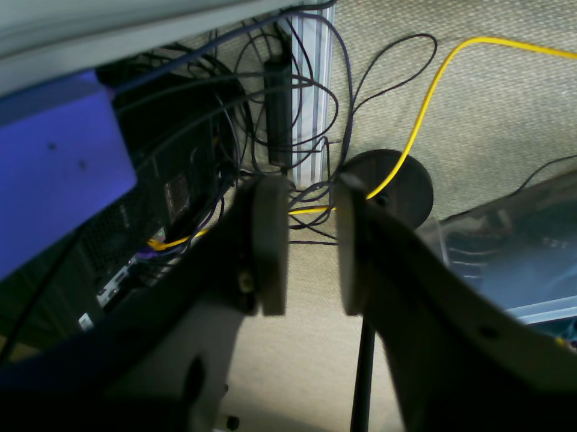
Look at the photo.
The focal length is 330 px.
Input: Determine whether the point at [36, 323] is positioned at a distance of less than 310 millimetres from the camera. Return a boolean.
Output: false
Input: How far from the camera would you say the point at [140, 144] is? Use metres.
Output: approximately 0.478 metres
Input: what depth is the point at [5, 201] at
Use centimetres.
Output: approximately 10.3 centimetres
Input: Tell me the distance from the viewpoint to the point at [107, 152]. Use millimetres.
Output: approximately 130 millimetres
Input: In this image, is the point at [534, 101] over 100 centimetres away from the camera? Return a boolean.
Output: false
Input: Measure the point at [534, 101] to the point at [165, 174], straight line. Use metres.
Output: approximately 0.628 metres
